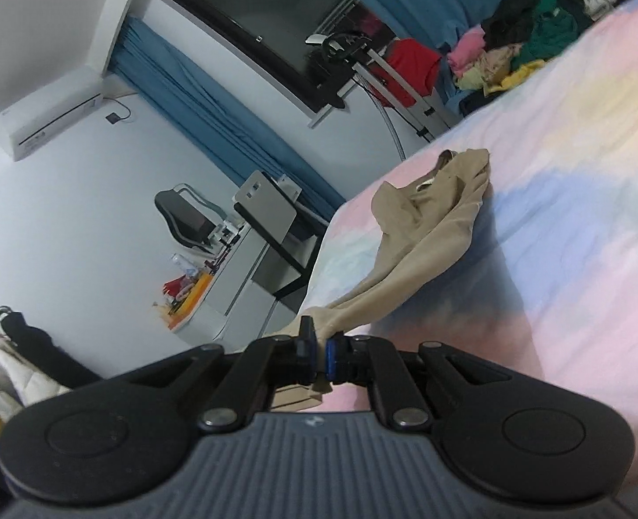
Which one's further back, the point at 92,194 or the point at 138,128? My answer is the point at 138,128.
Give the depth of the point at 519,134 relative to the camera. Roughly 0.50 meters from the viewpoint.
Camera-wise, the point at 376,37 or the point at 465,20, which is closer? That's the point at 465,20.
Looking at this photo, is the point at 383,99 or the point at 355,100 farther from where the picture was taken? I think the point at 355,100.
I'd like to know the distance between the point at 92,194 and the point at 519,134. It's about 1.97 meters.
